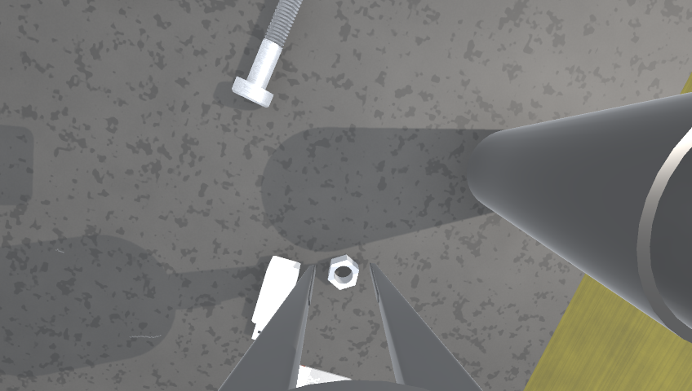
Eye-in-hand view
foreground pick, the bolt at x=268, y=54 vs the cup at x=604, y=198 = cup
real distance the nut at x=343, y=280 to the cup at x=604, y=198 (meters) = 0.132
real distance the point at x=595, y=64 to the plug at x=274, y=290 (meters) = 0.215
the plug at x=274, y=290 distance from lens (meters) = 0.176
